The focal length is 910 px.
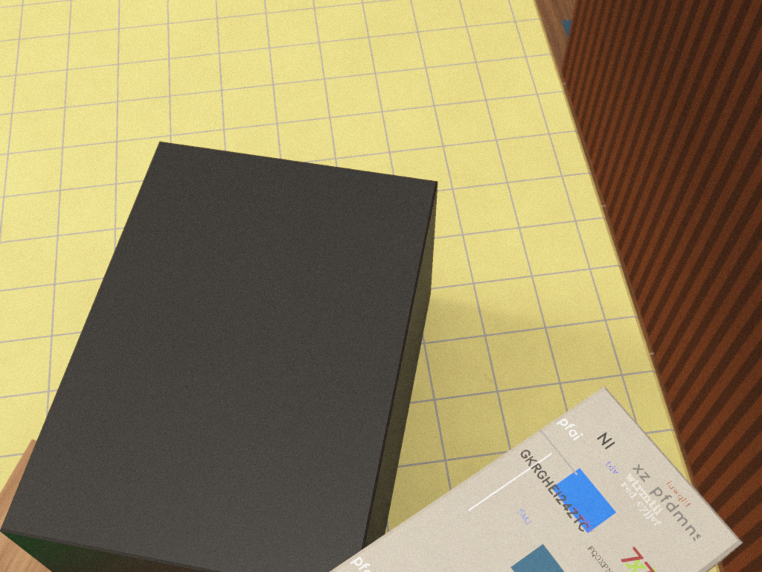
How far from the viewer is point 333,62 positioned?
0.503 meters

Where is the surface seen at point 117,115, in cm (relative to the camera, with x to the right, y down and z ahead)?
(-14.0, -9.0, 48.5)

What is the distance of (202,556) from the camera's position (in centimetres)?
27.6

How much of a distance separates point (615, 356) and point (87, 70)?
0.320 m

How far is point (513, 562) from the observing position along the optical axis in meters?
0.175

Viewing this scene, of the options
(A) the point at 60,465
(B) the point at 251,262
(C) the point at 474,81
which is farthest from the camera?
(C) the point at 474,81

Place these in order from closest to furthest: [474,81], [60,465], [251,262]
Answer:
1. [60,465]
2. [251,262]
3. [474,81]

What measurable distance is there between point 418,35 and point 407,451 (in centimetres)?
24.6

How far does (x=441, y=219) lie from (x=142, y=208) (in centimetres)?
15.8

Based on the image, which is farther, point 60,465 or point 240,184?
point 240,184

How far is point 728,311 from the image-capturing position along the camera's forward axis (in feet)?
3.450

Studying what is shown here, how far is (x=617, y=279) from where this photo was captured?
42.8cm

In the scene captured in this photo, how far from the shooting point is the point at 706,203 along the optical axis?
1076 millimetres

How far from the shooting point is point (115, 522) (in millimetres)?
282

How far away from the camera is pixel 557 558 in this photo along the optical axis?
175 mm

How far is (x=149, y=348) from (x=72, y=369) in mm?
26

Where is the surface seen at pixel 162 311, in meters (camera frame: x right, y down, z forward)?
(-0.077, 0.009, 0.321)

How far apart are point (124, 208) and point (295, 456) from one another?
0.211 metres

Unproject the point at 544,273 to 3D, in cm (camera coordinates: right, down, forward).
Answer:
(7.7, -0.6, 43.0)

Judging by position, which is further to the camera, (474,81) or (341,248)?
(474,81)

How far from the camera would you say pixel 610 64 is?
1.348 m

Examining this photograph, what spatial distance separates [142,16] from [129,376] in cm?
28.9
